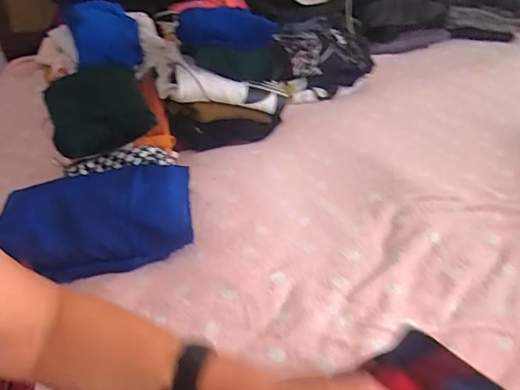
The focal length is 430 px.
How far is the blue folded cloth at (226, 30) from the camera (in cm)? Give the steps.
Edge pixels: (177, 25), (277, 30)
Actual size: about 21.2 cm
Size in the image = sqrt((277 - 177)^2 + (30 - 25)^2) = 100 px
Depth = focal length * actual size / size in the image = 430 * 21.2 / 100 = 91.2 cm
